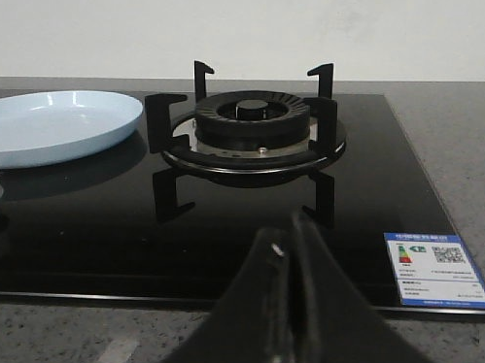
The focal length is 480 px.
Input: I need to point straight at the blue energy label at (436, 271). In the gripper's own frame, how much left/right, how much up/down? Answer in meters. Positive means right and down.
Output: (0.083, 0.093)
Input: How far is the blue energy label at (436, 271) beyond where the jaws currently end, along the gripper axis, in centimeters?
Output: 12.3
